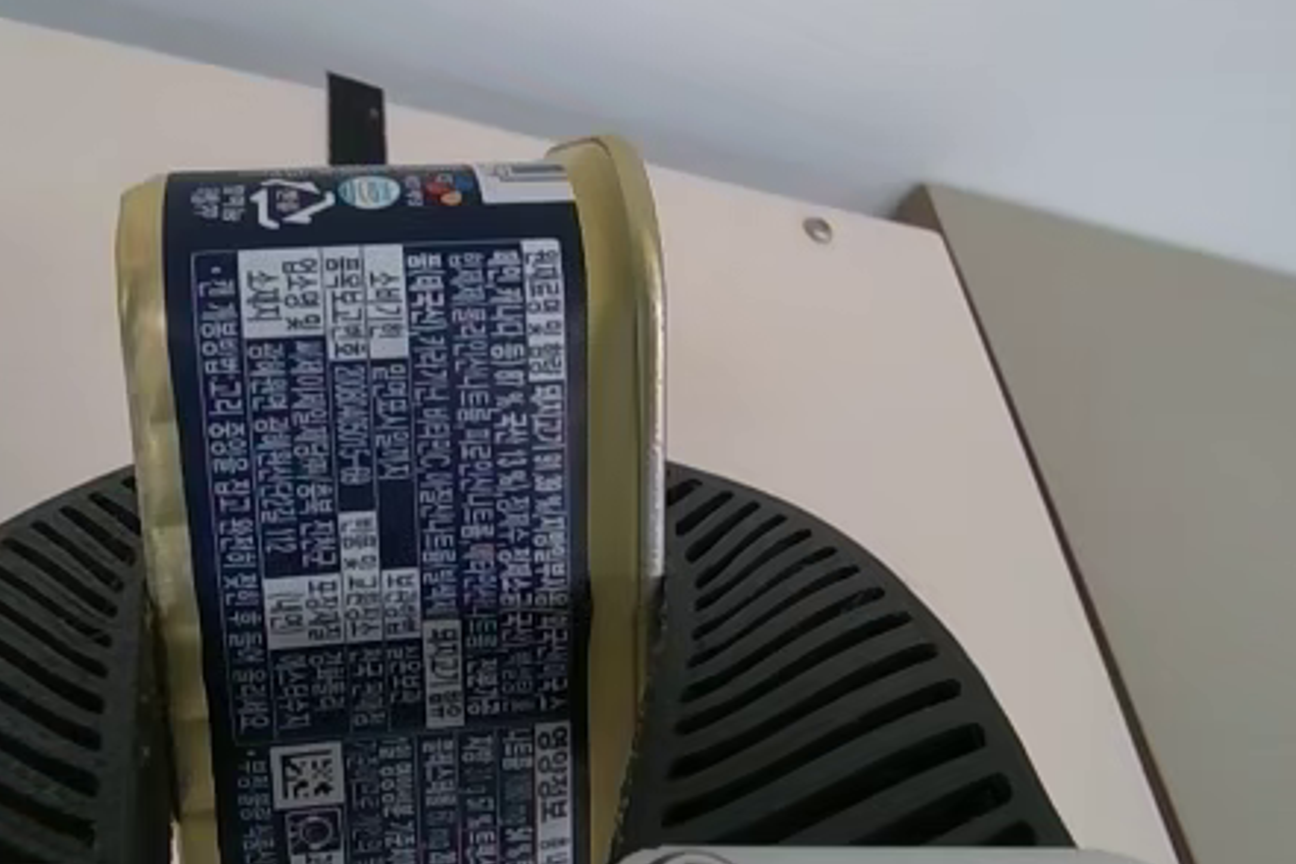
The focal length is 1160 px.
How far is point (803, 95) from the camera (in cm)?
57.3
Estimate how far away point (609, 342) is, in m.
0.100
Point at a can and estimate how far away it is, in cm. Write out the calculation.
Location: (395, 368)
Endpoints: (150, 596), (659, 553)
Size in the image = sqrt((659 - 150)^2 + (596 - 553)^2) = 511 px
Actual size ≈ 4.5 cm
Distance = focal length * actual size / size in the image = 1160 * 4.5 / 511 = 10.2 cm
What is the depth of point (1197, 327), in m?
0.674
